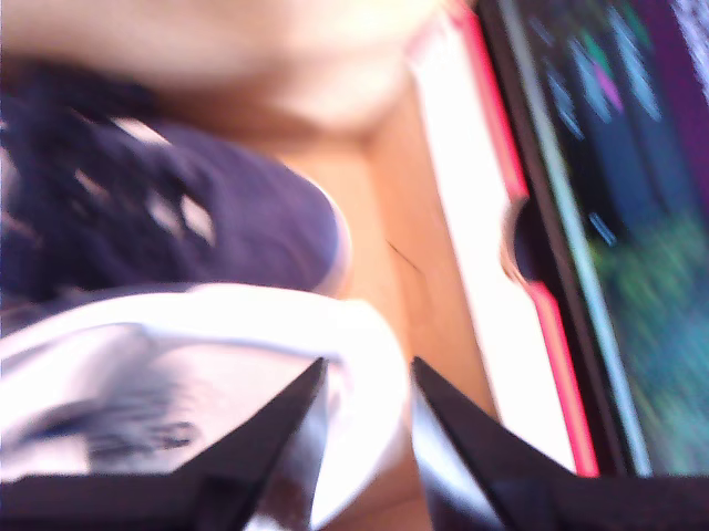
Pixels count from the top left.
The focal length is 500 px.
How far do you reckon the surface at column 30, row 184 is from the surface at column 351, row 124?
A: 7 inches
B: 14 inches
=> A
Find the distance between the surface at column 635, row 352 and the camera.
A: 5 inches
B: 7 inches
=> B
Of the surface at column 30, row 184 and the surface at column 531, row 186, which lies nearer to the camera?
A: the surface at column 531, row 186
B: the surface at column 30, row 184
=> B
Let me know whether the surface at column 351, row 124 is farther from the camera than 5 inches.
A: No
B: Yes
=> B
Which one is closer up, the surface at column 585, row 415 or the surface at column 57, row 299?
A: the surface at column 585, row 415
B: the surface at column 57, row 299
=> B
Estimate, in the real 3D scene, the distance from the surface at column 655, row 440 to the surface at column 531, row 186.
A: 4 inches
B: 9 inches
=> A
